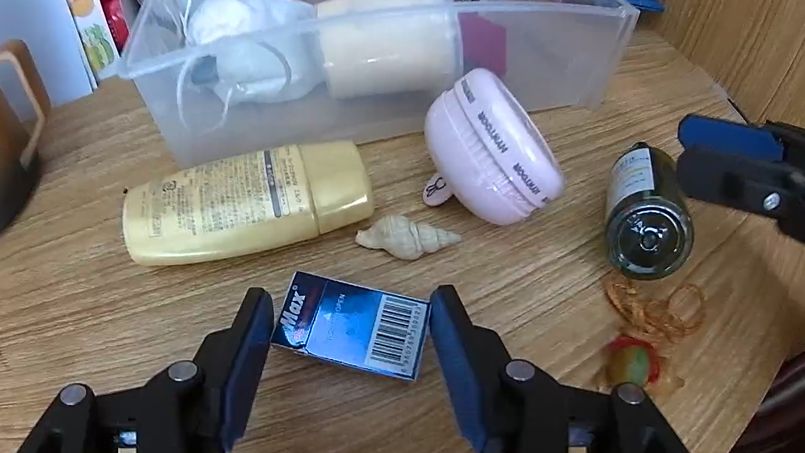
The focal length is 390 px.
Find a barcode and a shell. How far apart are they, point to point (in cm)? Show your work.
Barcode: pixel (397, 333), depth ≈ 11.5 cm
Shell: pixel (407, 236), depth ≈ 14.8 cm
Offset in the image plane ≈ 2.8 cm
Depth offset = 14.8 - 11.5 = 3.3 cm
Total distance = √(offset in the image plane² + depth offset²) = √(2.8² + 3.3²) = 4.3 cm
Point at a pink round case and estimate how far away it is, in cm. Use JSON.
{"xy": [495, 151], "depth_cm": 12.3}
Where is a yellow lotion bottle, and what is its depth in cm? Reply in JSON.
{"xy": [246, 211], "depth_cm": 14.2}
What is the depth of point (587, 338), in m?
0.130
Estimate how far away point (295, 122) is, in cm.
17.0
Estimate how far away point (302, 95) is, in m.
0.158
